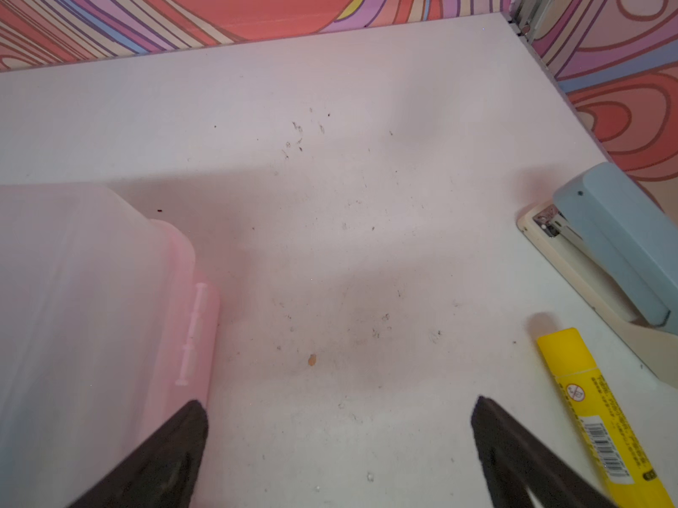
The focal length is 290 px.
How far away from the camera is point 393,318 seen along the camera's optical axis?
0.731ft

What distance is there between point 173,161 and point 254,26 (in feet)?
0.78

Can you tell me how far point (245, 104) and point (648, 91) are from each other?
43.3cm

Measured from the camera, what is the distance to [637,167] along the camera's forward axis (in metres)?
0.32

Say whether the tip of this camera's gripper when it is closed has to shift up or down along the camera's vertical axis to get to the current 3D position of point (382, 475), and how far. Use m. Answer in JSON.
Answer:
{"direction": "down", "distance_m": 0.082}

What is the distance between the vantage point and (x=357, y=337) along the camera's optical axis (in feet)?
0.71

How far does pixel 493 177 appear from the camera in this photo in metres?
0.28

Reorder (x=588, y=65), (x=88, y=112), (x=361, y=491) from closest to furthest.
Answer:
(x=361, y=491)
(x=88, y=112)
(x=588, y=65)

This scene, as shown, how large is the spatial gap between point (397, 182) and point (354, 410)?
0.19m

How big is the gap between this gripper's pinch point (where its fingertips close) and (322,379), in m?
0.12

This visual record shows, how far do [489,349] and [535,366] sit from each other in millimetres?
33

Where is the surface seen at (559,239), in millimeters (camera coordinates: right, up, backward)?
(179, 11, -234)

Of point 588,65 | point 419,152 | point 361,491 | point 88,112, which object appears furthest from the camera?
point 588,65

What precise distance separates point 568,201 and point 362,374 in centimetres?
18.9

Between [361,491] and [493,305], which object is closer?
[361,491]

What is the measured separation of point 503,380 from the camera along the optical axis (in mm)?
204

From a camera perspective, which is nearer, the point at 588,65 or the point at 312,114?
the point at 312,114

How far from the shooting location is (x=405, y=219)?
0.853ft

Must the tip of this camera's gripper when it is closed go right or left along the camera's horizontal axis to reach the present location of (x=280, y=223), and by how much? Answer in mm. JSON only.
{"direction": "left", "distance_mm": 52}

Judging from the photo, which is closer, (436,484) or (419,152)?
(436,484)

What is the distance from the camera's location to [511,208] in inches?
10.39

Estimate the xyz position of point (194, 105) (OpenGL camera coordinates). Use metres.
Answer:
(-0.166, 0.160, -0.325)

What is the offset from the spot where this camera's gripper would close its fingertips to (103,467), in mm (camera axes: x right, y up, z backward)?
(-89, -28, -15)

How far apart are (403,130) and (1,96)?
47.7 cm

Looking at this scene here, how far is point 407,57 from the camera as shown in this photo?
14.05 inches

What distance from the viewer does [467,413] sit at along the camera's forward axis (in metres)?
0.20

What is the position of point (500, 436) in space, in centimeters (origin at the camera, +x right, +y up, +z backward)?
(4.5, -4.8, -8.0)
